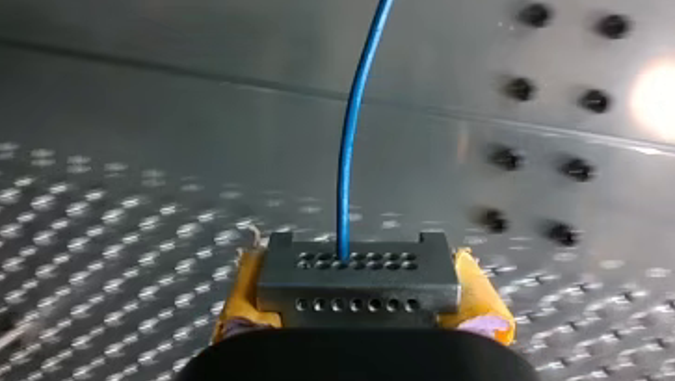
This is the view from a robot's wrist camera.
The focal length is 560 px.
Please give distance of pixel (346, 2) from the perforated table at (71, 207). Measure in cm. Just the number.
Answer:
17.6
Camera-wise, the perforated table at (71, 207) or pixel (346, 2), which is closer?
Answer:
pixel (346, 2)
Give an estimate of the distance between pixel (538, 54) and pixel (60, 313). Measure in cm. Just the number.
Answer:
28.1
In this picture, how far from the camera is pixel (95, 283)? Measure in cm. Just the number.
Answer:
30.5
